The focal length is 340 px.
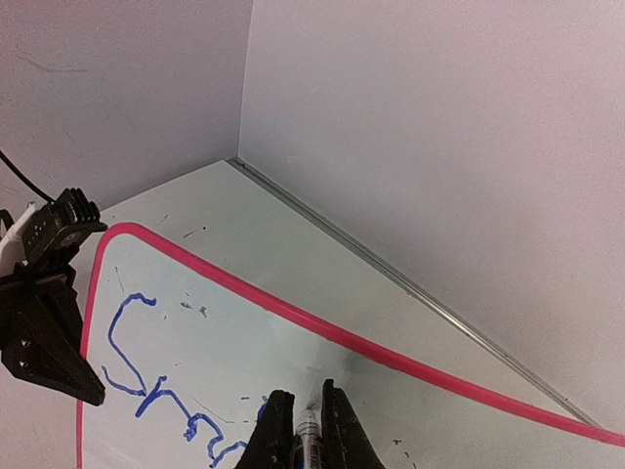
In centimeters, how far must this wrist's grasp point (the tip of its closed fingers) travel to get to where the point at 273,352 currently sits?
5.3

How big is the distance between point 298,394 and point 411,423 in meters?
0.054

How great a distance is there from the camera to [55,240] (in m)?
0.154

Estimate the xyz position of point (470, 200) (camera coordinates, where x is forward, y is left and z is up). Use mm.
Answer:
(431, -230, 50)

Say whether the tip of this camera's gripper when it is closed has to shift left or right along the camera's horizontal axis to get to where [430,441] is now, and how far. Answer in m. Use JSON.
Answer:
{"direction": "right", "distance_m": 0.055}

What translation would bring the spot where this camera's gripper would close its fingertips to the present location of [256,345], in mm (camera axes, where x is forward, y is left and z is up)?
(52, 25, 2)

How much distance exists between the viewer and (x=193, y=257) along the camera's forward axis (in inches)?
6.01

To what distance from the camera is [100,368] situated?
173 mm

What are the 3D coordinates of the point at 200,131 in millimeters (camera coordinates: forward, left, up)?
(637, 212, 212)

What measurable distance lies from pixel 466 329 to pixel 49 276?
0.556 metres

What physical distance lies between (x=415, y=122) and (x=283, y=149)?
28.6 centimetres

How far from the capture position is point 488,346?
1.598ft

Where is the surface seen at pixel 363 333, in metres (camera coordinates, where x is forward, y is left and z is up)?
(0.458, -0.082, -0.138)

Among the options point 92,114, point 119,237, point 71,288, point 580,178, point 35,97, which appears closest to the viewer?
point 119,237

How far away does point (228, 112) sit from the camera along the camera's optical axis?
0.664 m

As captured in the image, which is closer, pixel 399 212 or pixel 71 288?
pixel 71 288

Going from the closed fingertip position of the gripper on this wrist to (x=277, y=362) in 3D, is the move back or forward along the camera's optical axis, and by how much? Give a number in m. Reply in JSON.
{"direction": "forward", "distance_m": 0.050}

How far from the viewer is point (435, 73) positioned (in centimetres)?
38.7

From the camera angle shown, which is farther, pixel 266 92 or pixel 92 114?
pixel 266 92

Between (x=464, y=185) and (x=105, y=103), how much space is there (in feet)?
1.843

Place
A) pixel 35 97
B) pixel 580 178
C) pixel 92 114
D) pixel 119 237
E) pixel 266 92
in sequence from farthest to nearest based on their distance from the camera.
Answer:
pixel 266 92
pixel 92 114
pixel 35 97
pixel 580 178
pixel 119 237

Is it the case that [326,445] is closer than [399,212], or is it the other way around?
[326,445]

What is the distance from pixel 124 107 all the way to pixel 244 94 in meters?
0.263

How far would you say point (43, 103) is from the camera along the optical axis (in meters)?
0.364

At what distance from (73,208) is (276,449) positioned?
6.71 inches

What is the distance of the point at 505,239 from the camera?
0.414m

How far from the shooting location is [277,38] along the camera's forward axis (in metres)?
0.534
